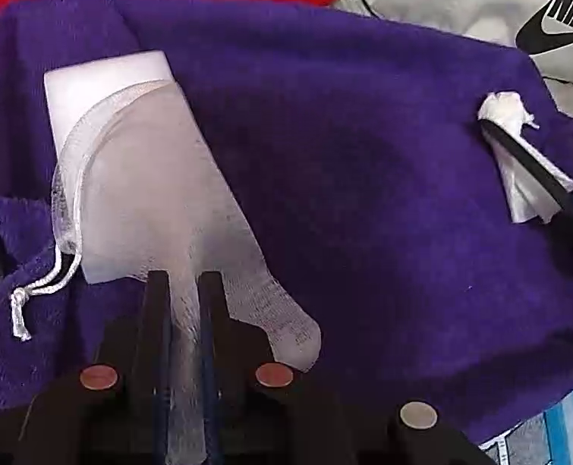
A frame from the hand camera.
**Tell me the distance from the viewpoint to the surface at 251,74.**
0.225 m.

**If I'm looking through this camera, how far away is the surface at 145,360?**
0.086 m.

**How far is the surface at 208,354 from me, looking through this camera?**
0.092 m.

